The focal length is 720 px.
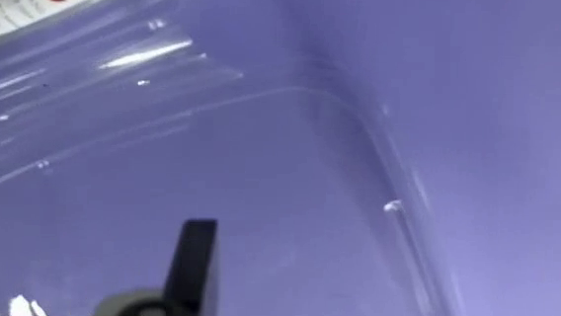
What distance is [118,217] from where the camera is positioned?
279 mm

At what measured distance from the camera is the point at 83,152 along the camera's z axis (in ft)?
0.917

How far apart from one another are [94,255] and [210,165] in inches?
2.46

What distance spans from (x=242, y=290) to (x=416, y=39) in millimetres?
110

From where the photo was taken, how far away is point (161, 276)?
27.6 centimetres

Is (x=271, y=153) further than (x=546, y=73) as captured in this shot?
Yes

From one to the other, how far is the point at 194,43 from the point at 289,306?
10.1 cm

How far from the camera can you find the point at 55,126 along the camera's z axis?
282 millimetres

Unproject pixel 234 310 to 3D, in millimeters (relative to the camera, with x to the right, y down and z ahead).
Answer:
(-17, 57, 269)

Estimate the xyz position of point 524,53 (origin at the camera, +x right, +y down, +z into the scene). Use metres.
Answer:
(0.077, -0.033, 0.228)

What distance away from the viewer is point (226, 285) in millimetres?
269

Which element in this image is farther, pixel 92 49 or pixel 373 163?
pixel 92 49

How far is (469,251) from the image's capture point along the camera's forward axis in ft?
0.791

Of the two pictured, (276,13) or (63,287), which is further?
(63,287)

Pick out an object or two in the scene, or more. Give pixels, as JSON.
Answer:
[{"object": "transparent lid", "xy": [287, 204]}]

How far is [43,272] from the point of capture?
0.957 feet

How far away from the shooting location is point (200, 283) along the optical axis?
0.128 metres

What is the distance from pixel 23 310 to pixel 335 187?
0.143m
